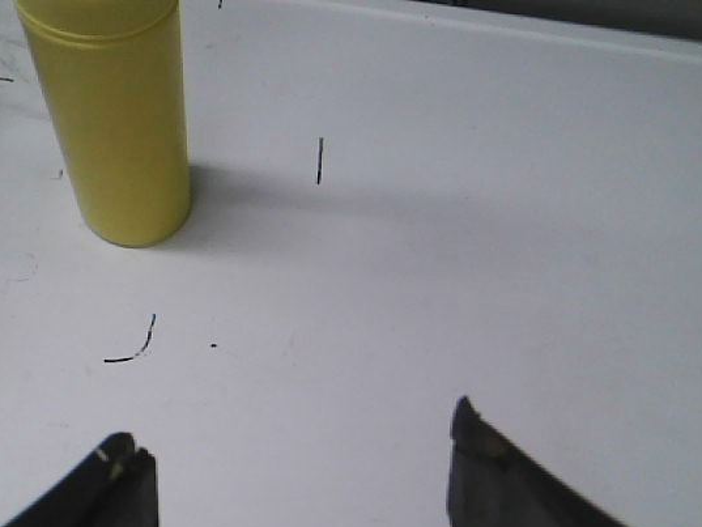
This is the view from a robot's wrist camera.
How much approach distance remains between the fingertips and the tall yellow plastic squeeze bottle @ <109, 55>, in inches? About 6.6 in.
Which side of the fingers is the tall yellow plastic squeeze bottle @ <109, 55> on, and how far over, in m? Left 0.073 m.
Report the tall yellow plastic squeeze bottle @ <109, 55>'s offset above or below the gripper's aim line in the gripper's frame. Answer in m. Up 0.071 m.
